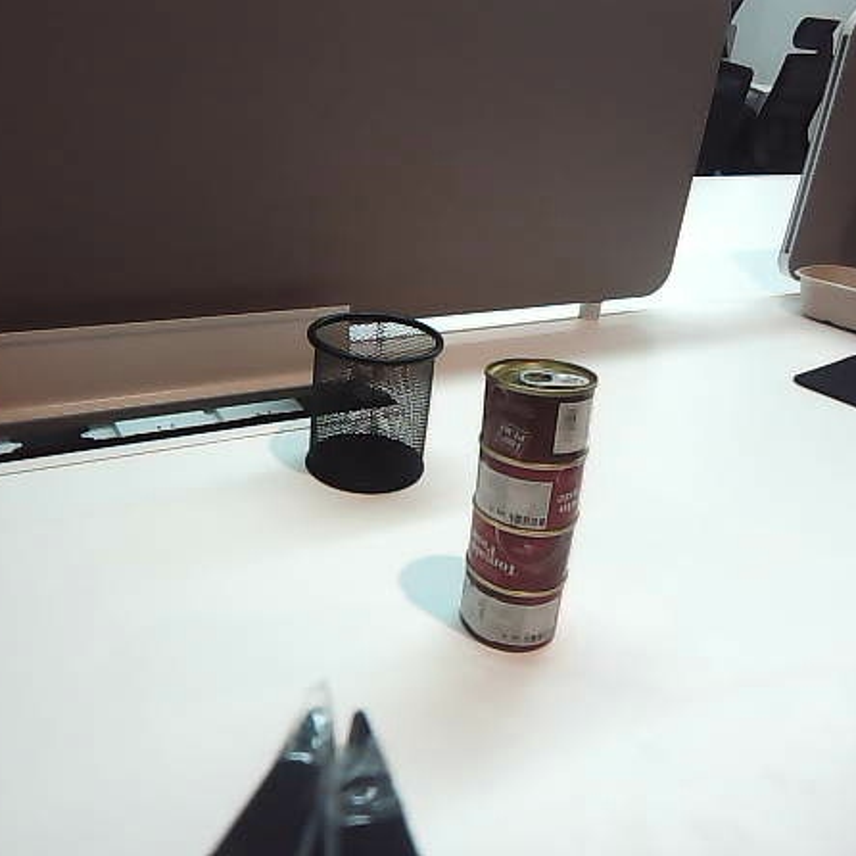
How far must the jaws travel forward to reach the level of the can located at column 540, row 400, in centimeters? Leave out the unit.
28.1
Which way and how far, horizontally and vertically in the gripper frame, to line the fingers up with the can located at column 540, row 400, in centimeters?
6.2 right / 11.3 down
